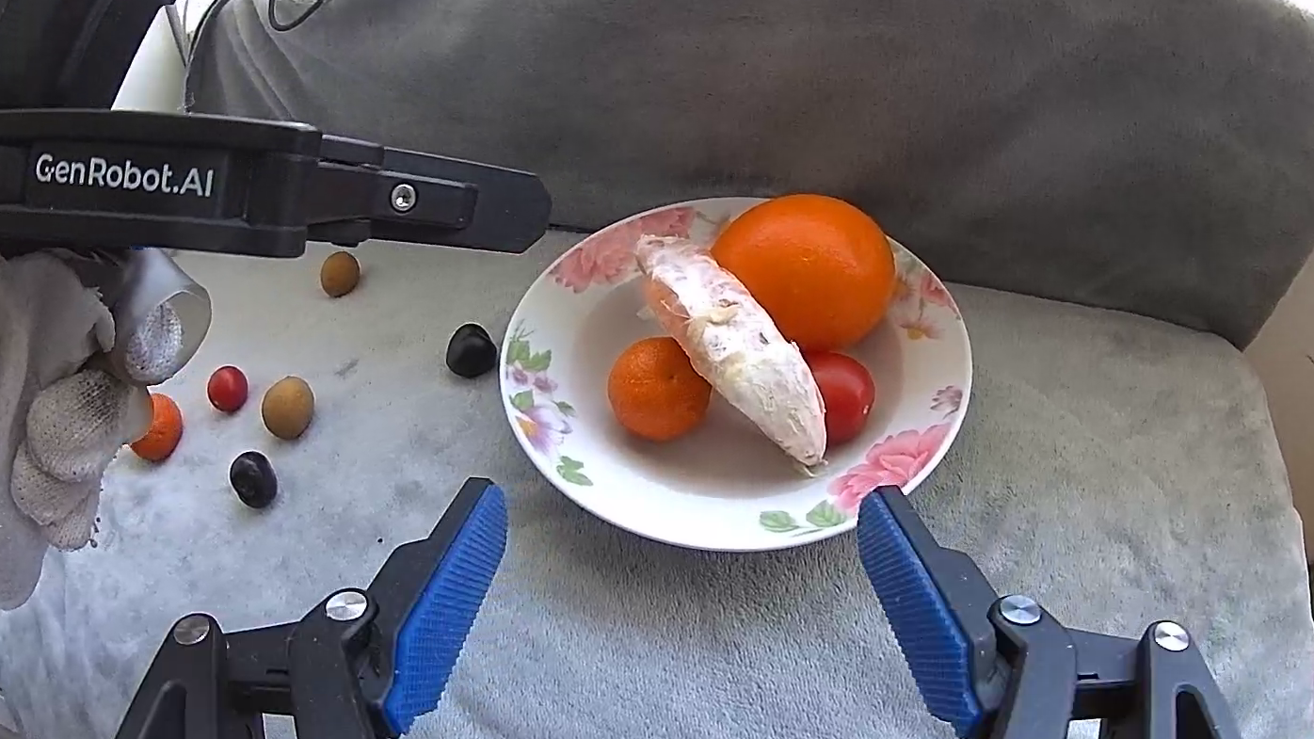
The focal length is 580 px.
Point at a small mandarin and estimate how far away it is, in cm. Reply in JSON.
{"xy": [658, 388], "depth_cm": 19.6}
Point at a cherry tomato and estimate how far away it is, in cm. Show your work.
Position in the image: (846, 393)
Endpoints: (835, 352), (857, 436)
Span in pixels = √((857 - 835)² + (436 - 352)²) = 87 px
Physical span ≈ 3.0 cm
Depth = focal length · physical span / span in pixels = 580 · 3.0 / 87 = 20.0 cm
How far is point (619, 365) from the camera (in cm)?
20.4
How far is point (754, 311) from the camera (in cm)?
18.6
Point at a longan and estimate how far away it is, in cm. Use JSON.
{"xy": [289, 407], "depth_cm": 22.3}
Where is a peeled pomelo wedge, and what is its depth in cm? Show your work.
Position in the image: (741, 348)
Endpoints: (701, 376), (769, 317)
Span in pixels = √((769 - 701)² + (376 - 317)²) = 90 px
Physical span ≈ 2.9 cm
Depth = focal length · physical span / span in pixels = 580 · 2.9 / 90 = 18.7 cm
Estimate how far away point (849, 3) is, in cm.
19.5
